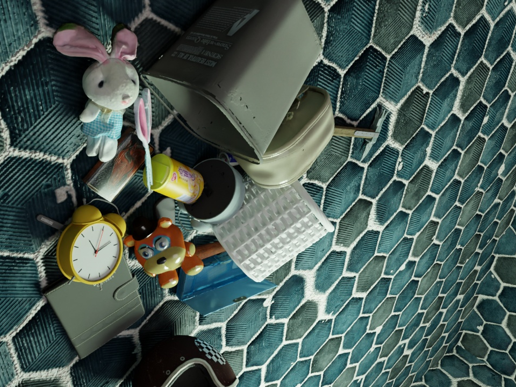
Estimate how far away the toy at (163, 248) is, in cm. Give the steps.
Edges: (134, 221), (178, 280)
True size parallel to the image plane ≈ 14.2 cm
Size in the image = √((178 - 134)² + (280 - 221)²) = 74 px
Focal length ≈ 490 px
Depth = focal length · true size / size in the image = 490 · 14.2 / 74 = 94.0 cm
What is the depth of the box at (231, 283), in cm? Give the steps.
Edges: (176, 294), (275, 285)
True size parallel to the image plane ≈ 22.8 cm
Size in the image = √((275 - 176)² + (294 - 285)²) = 99 px
Depth = focal length · true size / size in the image = 490 · 22.8 / 99 = 112.8 cm
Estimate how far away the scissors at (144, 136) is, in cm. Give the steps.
Edges: (147, 88), (148, 191)
True size parallel to the image plane ≈ 17.2 cm
Size in the image = √((148 - 147)² + (191 - 88)²) = 103 px
Depth = focal length · true size / size in the image = 490 · 17.2 / 103 = 81.8 cm
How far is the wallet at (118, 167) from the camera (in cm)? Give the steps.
Edges: (139, 139), (94, 192)
True size parallel to the image plane ≈ 11.8 cm
Size in the image = √((139 - 94)² + (192 - 139)²) = 70 px
Depth = focal length · true size / size in the image = 490 · 11.8 / 70 = 82.6 cm
